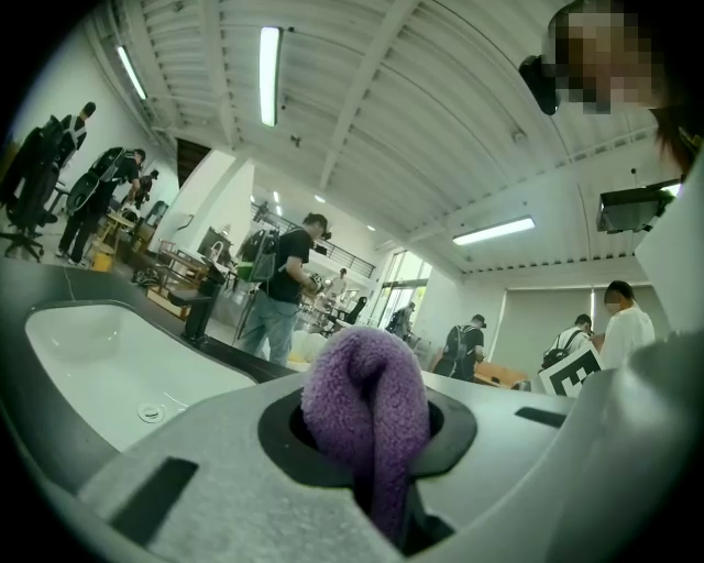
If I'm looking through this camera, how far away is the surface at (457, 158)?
58.3 in
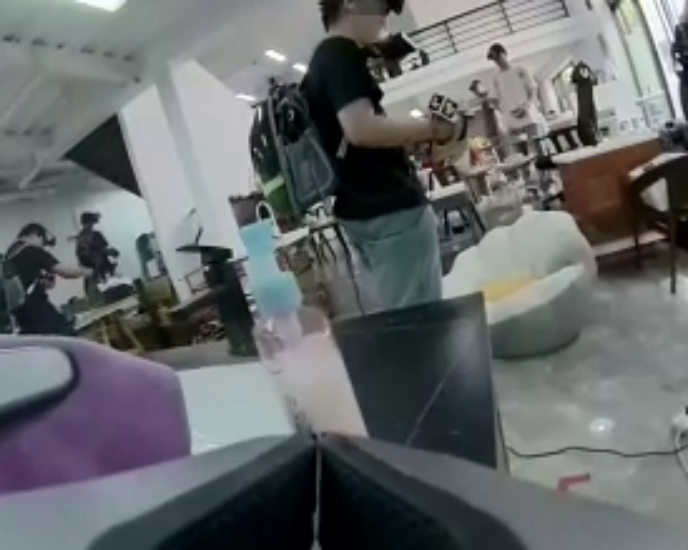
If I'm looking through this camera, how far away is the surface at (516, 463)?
45.5 in
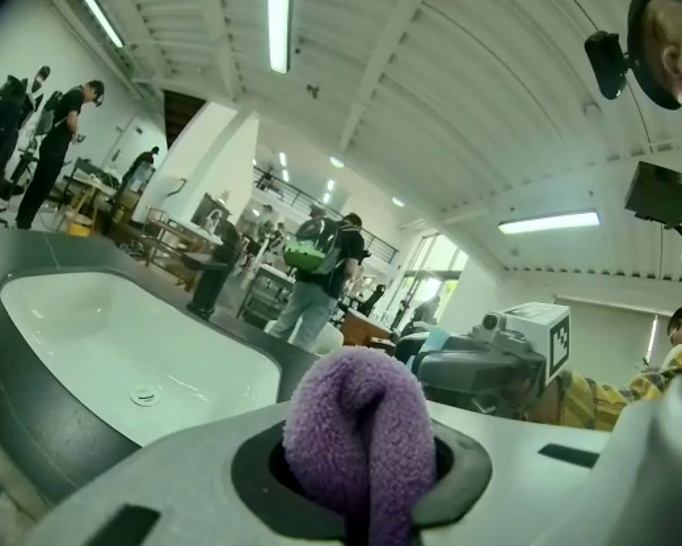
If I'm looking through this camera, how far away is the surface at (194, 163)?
113.9 in
